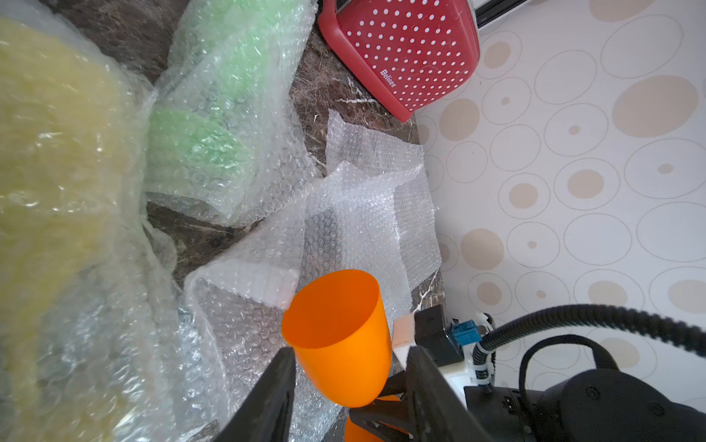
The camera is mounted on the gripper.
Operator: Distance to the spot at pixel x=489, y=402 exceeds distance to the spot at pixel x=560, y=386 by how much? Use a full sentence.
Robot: Along the optical axis, the spot at pixel x=489, y=402 lies beyond the spot at pixel x=560, y=386 by 4.7 centimeters.
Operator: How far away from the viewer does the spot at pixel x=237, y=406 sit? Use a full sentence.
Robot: The camera is separated from the spot at pixel x=237, y=406 by 22.0 centimeters.
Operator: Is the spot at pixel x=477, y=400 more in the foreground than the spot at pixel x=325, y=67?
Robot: Yes.
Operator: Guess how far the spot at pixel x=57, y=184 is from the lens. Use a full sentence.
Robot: From the look of it, the spot at pixel x=57, y=184 is 10.1 centimeters from the camera.
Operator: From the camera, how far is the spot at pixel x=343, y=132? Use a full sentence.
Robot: The image puts the spot at pixel x=343, y=132 at a depth of 39.4 centimeters.
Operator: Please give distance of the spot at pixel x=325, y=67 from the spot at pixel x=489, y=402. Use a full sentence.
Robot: The distance separating the spot at pixel x=325, y=67 and the spot at pixel x=489, y=402 is roughly 44.3 centimeters.
